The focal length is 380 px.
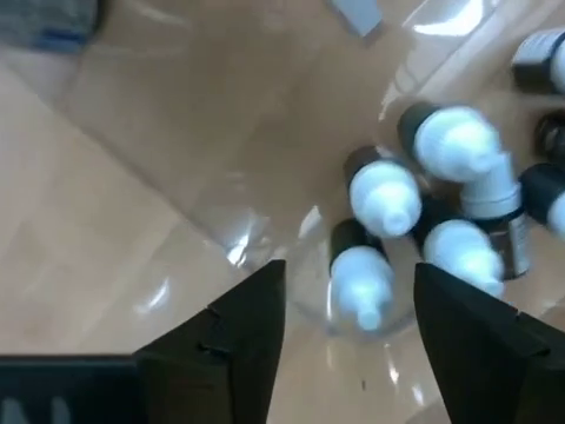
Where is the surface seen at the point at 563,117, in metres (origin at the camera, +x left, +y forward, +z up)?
(-0.091, 0.113, 0.031)

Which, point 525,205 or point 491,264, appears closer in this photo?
point 491,264

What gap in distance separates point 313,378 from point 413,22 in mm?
145

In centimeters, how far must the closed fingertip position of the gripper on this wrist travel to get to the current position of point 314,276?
4.3

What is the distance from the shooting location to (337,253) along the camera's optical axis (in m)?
0.121

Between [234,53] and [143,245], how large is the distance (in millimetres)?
79

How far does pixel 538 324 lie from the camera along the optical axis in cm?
6.6

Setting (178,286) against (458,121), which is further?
(178,286)

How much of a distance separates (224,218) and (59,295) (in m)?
0.077

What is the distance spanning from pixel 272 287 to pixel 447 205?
0.229ft

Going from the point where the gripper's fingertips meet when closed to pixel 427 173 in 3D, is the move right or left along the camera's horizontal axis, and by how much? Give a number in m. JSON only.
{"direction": "right", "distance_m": 0.029}

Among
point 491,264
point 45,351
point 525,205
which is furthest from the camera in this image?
point 45,351

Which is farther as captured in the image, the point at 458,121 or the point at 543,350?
the point at 458,121

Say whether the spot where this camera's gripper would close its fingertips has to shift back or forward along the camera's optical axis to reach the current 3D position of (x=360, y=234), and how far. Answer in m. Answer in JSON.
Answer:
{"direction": "forward", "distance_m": 0.020}

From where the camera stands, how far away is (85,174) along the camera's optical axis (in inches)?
5.72

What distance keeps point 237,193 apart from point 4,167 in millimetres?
84

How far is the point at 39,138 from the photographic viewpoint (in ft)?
0.468

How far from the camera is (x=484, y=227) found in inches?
4.49

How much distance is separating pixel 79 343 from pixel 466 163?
0.168 metres

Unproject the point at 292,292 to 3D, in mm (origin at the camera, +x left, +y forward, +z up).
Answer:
(-4, 153, -32)

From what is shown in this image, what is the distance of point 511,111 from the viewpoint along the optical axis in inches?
4.80

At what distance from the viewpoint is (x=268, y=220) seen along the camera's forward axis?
5.67 inches

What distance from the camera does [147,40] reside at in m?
0.128

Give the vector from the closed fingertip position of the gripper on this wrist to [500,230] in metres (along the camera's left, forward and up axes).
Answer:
(-0.047, 0.006, 0.014)

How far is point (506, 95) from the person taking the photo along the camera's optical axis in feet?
0.396

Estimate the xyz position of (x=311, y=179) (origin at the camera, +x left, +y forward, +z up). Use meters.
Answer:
(-0.011, 0.137, 0.012)

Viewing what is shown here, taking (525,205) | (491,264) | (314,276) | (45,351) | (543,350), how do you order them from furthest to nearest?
(45,351) > (314,276) > (525,205) > (491,264) > (543,350)
